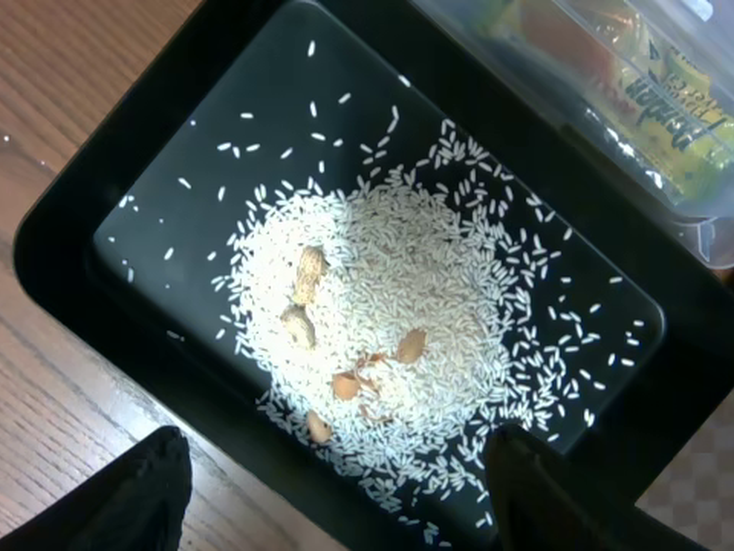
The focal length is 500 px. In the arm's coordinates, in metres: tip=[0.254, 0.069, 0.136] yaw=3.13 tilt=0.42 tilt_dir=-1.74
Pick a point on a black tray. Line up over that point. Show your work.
Black tray: at (202, 84)
Where the gripper would land: (310, 335)
Offset right in the picture ≈ -0.050 m
Offset up in the picture ≈ 0.115 m
Picture right, in the arm's axes = (cos(yaw), sin(yaw)) = (cos(3.13), sin(3.13)) = (-1.000, 0.012)
Picture up, in the arm's axes = (-sin(yaw), cos(yaw)) = (-0.012, -1.000)
Move = offset right × picture right + offset up × picture up = -0.050 × (-1.000, 0.012) + 0.115 × (-0.012, -1.000) = (0.049, -0.116) m
Target = tip + move = (0.254, 0.069) + (0.049, -0.116) = (0.303, -0.047) m
Length of the move = √(0.049² + (-0.116)²) = 0.126 m
Lined up already (within 0.02 m)? 0.126 ≥ 0.02, so no
